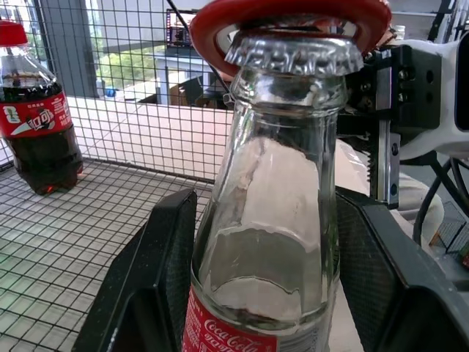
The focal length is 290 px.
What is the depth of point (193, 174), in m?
0.352
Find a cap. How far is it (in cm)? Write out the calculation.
Location: (12, 32)
Edges: (13, 22), (13, 45)
Apparent size = 45 - 22 = 23 px
Physical size ≈ 1.9 cm
Distance = focal length · physical size / apparent size = 290 · 1.9 / 23 = 24.0 cm
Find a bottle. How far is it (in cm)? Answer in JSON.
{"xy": [37, 126], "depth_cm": 25.8}
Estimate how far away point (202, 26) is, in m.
0.070
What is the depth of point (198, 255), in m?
0.083
